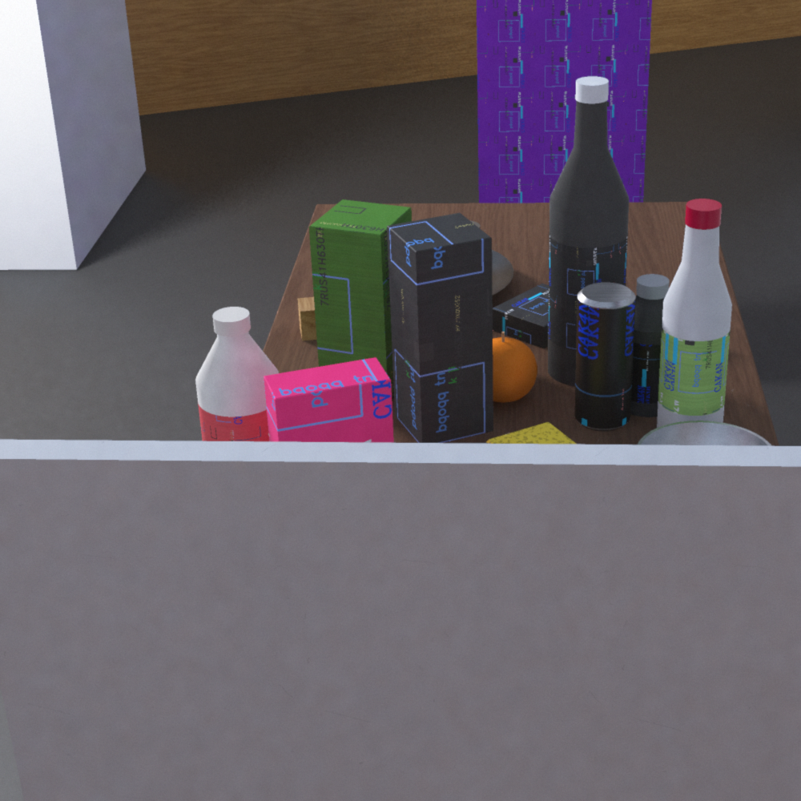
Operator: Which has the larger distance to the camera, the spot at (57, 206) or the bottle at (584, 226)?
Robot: I think the spot at (57, 206).
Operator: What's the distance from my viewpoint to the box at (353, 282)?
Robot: Roughly 1.40 m.
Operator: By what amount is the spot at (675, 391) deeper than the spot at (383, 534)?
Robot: It's 0.57 m farther away.
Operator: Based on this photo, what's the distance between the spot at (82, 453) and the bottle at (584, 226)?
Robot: That's roughly 0.74 m.
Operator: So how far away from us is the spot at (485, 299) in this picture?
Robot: I'd say 1.33 m.
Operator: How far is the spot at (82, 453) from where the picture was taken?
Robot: Roughly 0.76 m from the viewpoint.
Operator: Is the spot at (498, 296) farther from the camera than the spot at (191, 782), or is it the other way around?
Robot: The spot at (498, 296), I'd say.
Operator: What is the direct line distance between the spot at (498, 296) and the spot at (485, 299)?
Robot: Straight line: 0.34 m.
